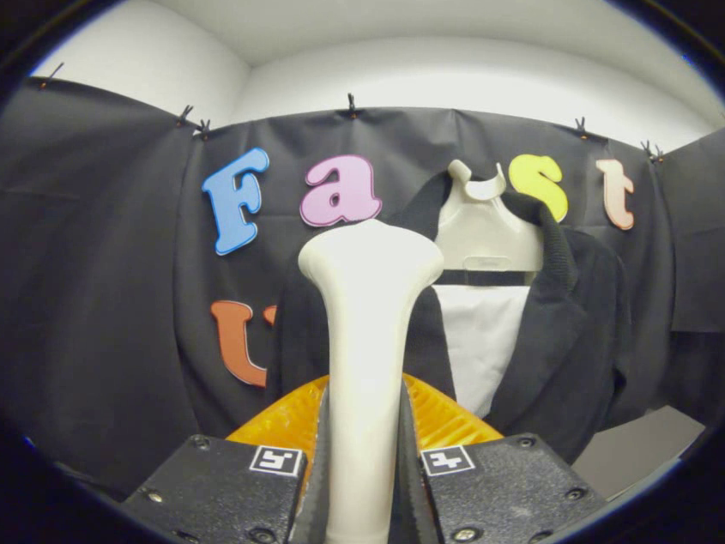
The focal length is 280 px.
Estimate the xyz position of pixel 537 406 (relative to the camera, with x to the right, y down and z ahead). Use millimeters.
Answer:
(167, 151, 195)

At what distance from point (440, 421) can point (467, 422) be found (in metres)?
0.011

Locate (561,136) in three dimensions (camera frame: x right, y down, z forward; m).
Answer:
(0.673, -0.527, 0.633)

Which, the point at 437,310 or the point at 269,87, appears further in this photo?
the point at 269,87

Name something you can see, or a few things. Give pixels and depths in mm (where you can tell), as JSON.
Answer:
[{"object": "pale hanger form", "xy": [489, 227]}, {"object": "garment steamer", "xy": [369, 356], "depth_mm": 116}, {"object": "white panel", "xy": [481, 340], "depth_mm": 223}]

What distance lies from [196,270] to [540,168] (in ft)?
3.602

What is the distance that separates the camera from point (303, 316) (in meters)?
0.252

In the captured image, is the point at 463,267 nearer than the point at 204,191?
Yes

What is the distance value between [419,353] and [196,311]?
2.457 feet

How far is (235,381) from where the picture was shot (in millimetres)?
728

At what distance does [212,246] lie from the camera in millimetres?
764

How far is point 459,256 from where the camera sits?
251 mm

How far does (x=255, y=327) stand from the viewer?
28.46 inches

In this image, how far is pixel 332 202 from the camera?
716 mm

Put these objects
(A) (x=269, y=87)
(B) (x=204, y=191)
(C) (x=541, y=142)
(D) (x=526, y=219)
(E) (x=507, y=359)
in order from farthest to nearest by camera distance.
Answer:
(A) (x=269, y=87), (B) (x=204, y=191), (C) (x=541, y=142), (D) (x=526, y=219), (E) (x=507, y=359)

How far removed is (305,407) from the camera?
10.4 centimetres

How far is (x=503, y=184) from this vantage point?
246 mm

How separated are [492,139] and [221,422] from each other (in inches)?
53.84
